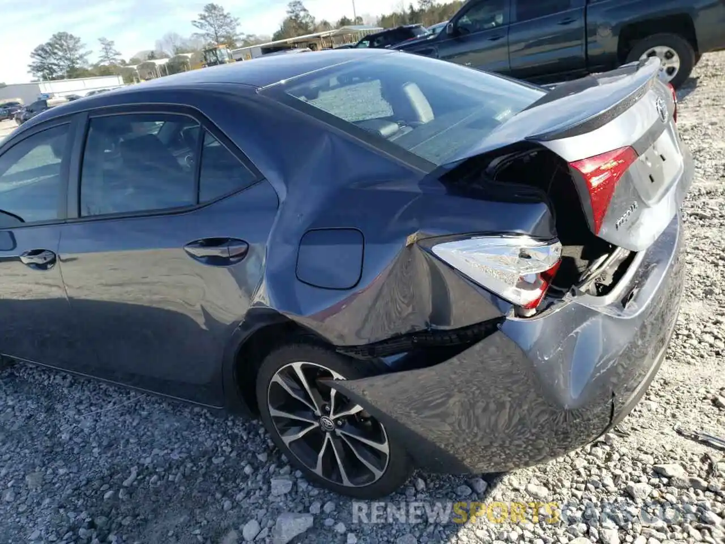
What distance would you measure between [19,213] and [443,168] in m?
2.39

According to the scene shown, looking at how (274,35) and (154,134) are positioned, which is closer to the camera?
(154,134)

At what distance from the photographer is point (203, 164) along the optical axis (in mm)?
2342

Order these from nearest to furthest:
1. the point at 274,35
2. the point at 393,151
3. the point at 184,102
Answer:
1. the point at 393,151
2. the point at 184,102
3. the point at 274,35

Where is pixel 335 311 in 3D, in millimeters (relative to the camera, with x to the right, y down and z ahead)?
(-92, 132, 1920)

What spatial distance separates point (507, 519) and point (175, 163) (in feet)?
6.39

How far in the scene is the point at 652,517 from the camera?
197cm

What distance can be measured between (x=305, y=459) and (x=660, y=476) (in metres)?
1.36

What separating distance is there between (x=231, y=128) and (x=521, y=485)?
5.87 ft

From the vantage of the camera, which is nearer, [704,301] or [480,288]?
[480,288]

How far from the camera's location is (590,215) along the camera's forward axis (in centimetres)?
168

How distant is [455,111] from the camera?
8.31 ft

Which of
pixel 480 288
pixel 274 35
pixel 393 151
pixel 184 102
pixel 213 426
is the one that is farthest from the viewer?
pixel 274 35

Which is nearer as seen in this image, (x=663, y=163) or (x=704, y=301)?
(x=663, y=163)

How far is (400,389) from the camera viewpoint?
73.5 inches

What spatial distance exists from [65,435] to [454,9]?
157ft

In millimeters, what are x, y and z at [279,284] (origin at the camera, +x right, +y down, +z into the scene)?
(-294, 45, 2035)

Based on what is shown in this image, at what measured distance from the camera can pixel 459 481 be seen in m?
2.30

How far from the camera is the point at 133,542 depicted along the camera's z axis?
2.31 meters

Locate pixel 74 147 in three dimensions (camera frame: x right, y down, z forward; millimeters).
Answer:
(-1381, -596, 2750)

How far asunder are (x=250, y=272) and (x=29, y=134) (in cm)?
173

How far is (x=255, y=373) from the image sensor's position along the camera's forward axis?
2.44 meters

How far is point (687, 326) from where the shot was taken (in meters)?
2.94
